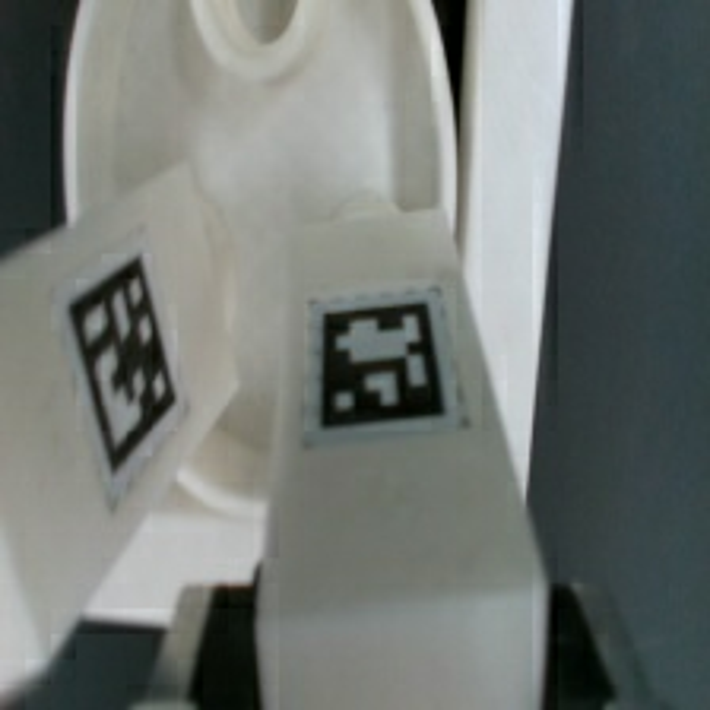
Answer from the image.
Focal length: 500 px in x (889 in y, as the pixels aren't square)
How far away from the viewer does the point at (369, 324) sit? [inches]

3.5 inches.

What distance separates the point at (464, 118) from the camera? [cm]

12.5 centimeters.

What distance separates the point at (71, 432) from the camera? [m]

0.091 meters.

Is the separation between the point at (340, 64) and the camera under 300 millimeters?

Yes.

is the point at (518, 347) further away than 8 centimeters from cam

Yes.

